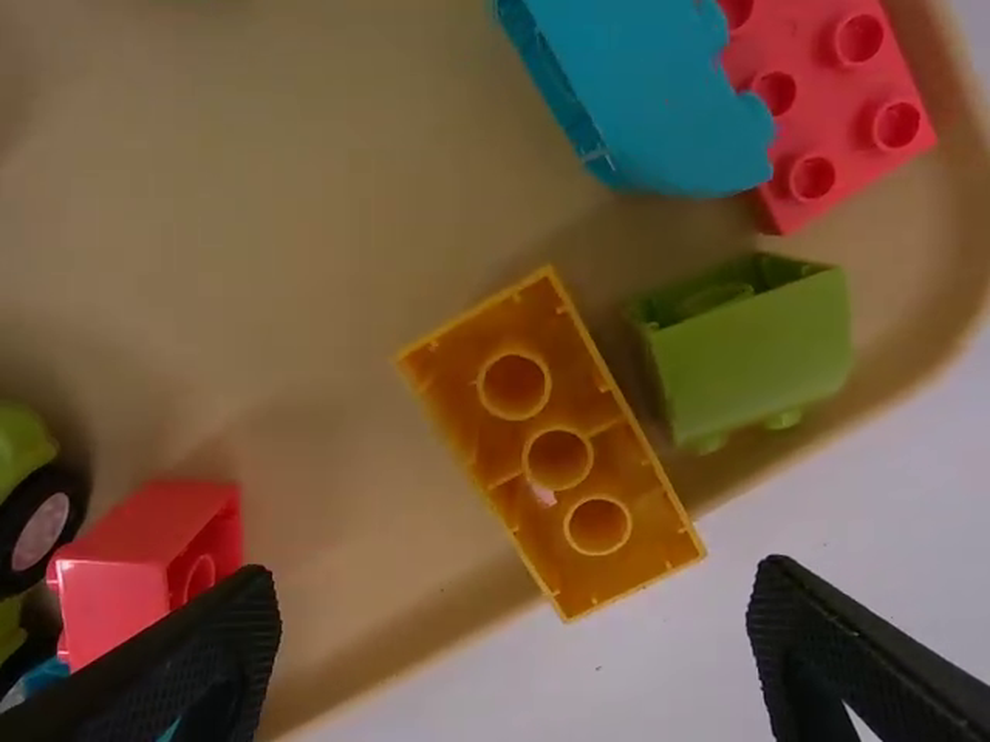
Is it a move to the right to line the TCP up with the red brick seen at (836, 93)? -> yes
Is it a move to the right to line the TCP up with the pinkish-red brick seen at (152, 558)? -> no
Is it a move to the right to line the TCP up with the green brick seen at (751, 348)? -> yes
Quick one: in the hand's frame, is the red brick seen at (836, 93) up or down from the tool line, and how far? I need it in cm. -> up 7.1 cm
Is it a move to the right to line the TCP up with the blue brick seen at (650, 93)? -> yes
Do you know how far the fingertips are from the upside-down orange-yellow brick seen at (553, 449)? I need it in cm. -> about 3.1 cm
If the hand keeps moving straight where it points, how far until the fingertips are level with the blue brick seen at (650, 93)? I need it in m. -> about 0.028 m
